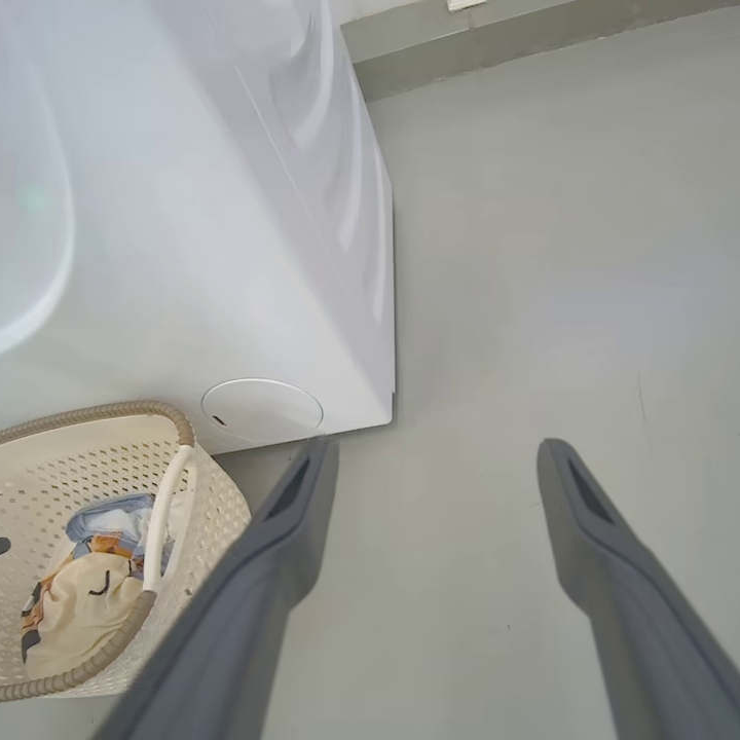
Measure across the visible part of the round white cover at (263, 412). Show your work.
Physical size ≈ 11.1 cm
Endpoints: (202, 412), (323, 412)
Size in the image = 323 − 202 = 121 px
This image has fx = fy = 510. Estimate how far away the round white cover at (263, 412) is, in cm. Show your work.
Distance = focal length × physical size ÷ size in the image = 510 × 11.1 ÷ 121 = 46.8 cm
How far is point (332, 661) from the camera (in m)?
0.396
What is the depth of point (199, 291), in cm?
34.9
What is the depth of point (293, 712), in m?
0.382
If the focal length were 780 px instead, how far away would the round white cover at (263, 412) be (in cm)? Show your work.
Distance = focal length × physical size ÷ size in the image = 780 × 11.1 ÷ 121 = 71.6 cm
